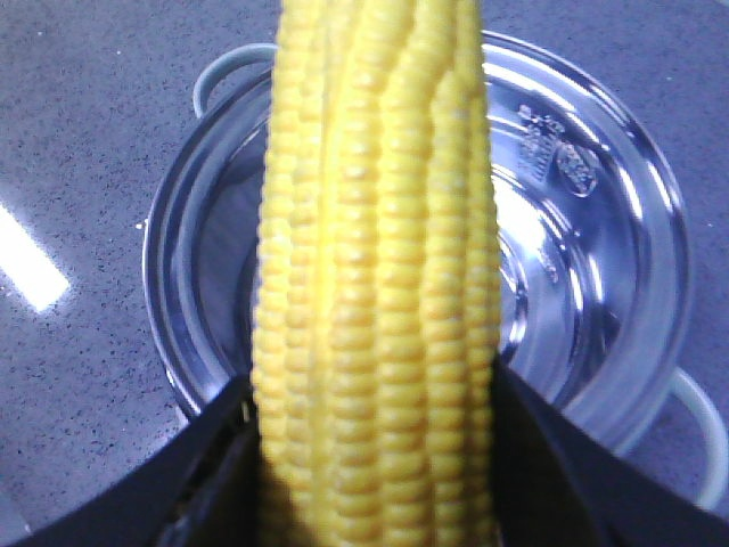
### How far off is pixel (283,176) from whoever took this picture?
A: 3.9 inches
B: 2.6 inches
A

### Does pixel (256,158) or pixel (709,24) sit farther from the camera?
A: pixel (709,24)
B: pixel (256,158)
A

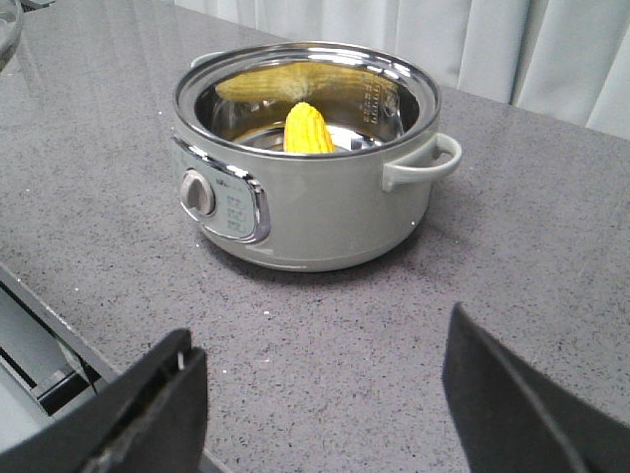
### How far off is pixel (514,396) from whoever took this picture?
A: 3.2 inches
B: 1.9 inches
A

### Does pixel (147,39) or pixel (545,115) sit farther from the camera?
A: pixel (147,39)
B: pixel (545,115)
A

